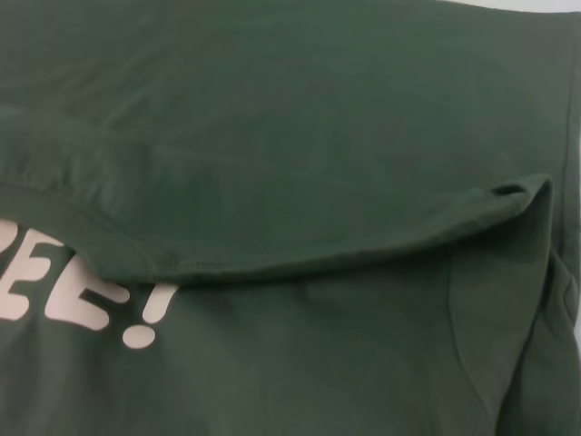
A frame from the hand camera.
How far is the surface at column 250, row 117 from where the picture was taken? The surface at column 250, row 117 is at a depth of 0.359 m.
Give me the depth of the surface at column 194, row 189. Seen from the camera, the surface at column 194, row 189 lies at a depth of 0.314 m.
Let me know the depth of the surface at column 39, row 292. The distance between the lens and the surface at column 39, row 292 is 0.268 m.
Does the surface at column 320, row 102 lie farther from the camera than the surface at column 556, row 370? Yes
